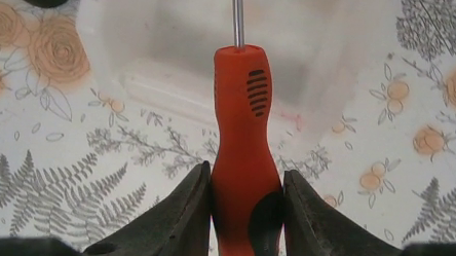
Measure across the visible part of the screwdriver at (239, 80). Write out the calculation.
True size ≈ 1.7 cm
Edges: (214, 81), (271, 79)
Size in pixels = √((271 − 214)² + (81 − 79)²) = 57 px
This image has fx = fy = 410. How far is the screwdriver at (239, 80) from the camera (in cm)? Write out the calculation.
Distance = focal length × true size / size in pixels = 410 × 1.7 / 57 = 12.2 cm
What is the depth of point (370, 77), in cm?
24.6
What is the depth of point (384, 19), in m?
0.24
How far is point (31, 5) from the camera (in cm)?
24.8
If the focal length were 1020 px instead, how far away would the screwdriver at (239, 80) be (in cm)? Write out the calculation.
Distance = focal length × true size / size in pixels = 1020 × 1.7 / 57 = 30.4 cm
